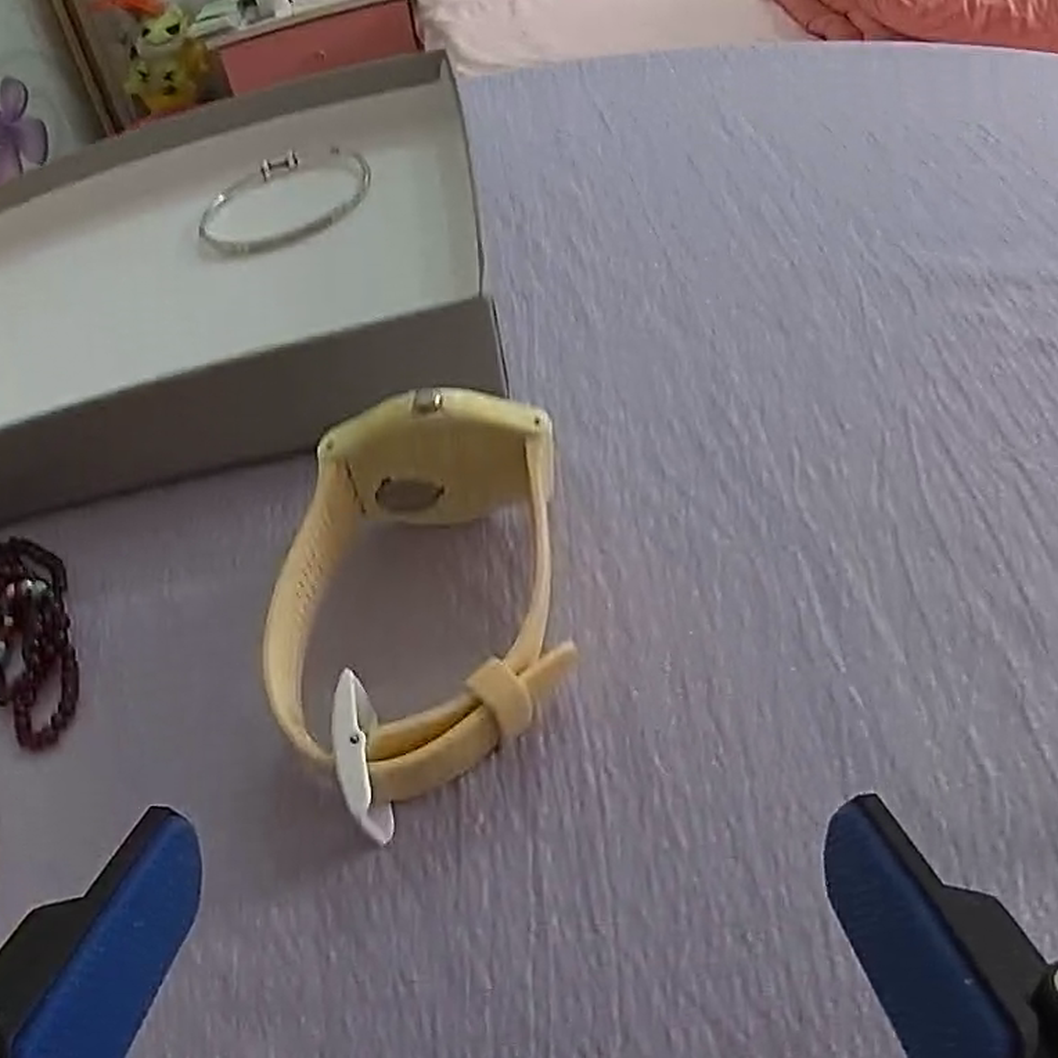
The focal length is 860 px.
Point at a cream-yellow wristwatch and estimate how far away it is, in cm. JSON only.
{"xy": [420, 456], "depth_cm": 16.8}
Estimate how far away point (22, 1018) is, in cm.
6.4
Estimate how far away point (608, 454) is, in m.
0.198
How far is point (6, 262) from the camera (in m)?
0.327
